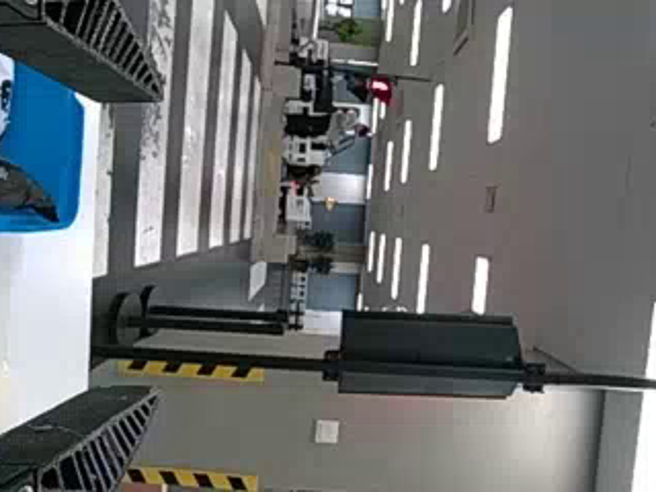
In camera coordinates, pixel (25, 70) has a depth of 0.39 m.
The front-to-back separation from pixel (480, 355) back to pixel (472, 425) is 0.68 m.
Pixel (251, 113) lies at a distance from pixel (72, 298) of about 5.45 m.
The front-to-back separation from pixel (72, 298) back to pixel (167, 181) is 2.39 m.
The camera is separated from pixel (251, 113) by 5.65 m.
